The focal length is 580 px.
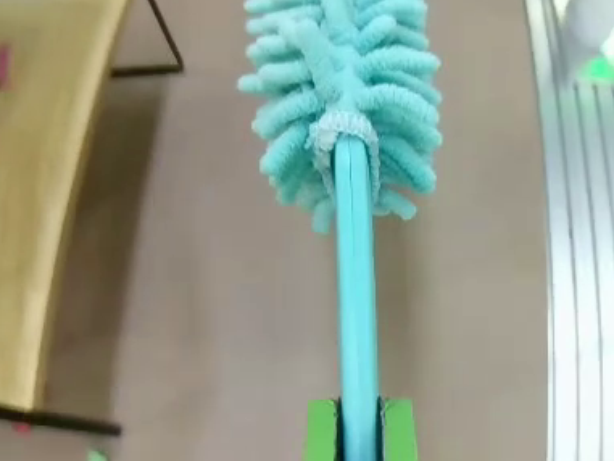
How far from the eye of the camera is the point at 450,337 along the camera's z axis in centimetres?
51.6

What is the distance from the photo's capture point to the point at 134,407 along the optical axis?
52.5cm

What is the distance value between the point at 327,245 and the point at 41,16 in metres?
0.362

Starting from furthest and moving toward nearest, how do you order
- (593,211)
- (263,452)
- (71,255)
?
(593,211)
(71,255)
(263,452)

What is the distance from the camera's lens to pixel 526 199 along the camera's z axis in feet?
1.820

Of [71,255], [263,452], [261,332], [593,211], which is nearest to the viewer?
[263,452]

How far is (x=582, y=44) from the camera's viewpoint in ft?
2.519

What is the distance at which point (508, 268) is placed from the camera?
532 mm

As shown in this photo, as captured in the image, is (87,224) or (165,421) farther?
(87,224)

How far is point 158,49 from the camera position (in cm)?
67.3

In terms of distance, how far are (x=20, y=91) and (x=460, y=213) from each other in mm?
428

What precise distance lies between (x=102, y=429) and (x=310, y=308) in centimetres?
22.2

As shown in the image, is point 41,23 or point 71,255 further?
point 71,255

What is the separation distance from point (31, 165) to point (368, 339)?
15.55 inches

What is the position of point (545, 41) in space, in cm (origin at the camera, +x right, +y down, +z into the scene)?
(34.6, -28.4, 78.5)

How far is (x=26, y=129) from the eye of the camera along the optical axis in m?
0.456

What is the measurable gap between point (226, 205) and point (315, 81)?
43.8cm

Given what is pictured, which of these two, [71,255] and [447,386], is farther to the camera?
[71,255]

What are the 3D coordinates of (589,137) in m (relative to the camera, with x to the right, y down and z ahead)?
(0.378, -0.130, 0.723)

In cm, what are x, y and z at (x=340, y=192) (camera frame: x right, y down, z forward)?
(0.9, -1.0, 15.2)

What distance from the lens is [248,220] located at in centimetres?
58.0

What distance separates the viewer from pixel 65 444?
518mm

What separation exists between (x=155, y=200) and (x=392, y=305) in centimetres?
26.6
